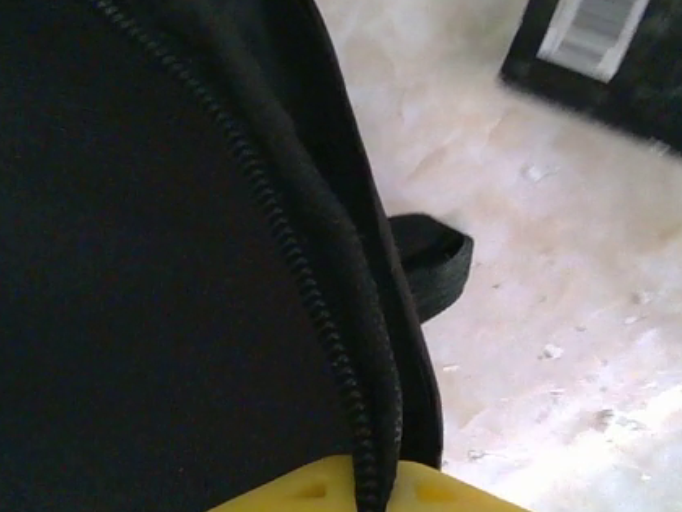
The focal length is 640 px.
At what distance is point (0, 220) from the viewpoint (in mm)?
206

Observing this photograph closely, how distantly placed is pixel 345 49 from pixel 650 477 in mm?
229

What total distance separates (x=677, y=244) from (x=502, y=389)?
10.2 cm

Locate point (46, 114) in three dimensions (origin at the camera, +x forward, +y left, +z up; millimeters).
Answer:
(202, 92, 44)

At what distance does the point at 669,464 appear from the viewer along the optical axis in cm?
27.3

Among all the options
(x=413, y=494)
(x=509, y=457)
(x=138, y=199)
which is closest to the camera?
(x=413, y=494)

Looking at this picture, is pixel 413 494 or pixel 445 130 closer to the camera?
pixel 413 494

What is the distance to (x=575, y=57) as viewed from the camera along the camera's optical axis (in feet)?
0.717

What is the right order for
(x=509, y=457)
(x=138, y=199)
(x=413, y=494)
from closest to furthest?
(x=413, y=494)
(x=138, y=199)
(x=509, y=457)

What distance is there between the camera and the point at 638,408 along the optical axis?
27.4 centimetres

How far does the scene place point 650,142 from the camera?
8.15 inches

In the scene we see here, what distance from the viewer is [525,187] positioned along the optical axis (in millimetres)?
275

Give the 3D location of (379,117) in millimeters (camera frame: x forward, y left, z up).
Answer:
(274, -17, 59)

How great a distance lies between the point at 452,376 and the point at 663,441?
9.9cm

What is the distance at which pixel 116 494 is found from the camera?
8.05 inches

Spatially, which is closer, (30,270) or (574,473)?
(30,270)

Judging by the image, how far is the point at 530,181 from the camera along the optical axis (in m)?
0.276

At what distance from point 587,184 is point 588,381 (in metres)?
0.086

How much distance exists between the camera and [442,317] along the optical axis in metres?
0.272

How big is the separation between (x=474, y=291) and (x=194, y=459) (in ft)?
0.444

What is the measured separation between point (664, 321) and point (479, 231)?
92mm

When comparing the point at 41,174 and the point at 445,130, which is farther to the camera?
the point at 445,130

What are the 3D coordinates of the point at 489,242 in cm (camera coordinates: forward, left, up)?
(27.4, -6.4, 0.6)
